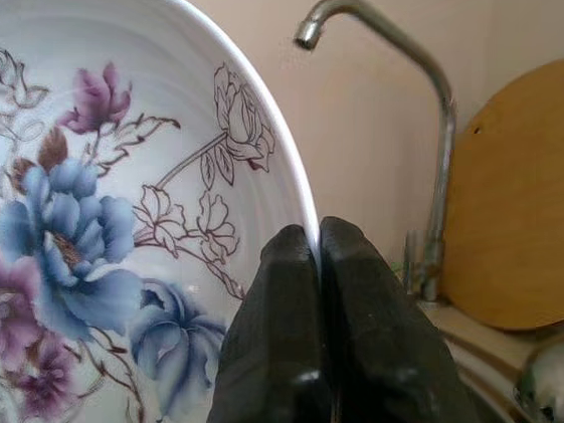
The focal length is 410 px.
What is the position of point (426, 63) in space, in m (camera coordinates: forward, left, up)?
(0.504, -0.179, 0.183)

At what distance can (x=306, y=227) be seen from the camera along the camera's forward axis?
0.090m

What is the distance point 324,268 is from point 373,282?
0.050 ft

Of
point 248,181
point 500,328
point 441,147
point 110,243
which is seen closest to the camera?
point 248,181

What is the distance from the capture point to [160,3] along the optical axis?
111mm

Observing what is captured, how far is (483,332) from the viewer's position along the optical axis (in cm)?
43.4

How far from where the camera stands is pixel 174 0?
107 millimetres

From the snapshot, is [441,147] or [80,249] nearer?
[80,249]

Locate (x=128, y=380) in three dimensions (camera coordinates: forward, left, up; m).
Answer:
(0.134, 0.051, -0.056)

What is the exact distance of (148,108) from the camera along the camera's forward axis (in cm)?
13.5

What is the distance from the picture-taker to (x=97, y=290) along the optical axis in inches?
5.46

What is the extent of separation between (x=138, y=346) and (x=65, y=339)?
3.1 cm

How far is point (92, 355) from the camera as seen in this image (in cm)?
13.9

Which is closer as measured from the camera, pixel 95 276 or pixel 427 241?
pixel 95 276

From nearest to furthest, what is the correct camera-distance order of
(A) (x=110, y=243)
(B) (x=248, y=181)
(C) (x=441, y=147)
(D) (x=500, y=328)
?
(B) (x=248, y=181) → (A) (x=110, y=243) → (D) (x=500, y=328) → (C) (x=441, y=147)

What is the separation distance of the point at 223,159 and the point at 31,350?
0.101 meters

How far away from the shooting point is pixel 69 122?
144 millimetres

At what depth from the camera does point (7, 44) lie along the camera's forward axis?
5.44 inches

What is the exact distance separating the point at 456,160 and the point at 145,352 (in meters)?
0.498

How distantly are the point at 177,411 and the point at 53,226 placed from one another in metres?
0.077

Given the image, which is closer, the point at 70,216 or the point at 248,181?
the point at 248,181

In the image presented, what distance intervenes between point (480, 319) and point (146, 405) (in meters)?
0.434

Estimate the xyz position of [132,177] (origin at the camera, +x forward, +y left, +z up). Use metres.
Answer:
(0.138, 0.051, 0.012)
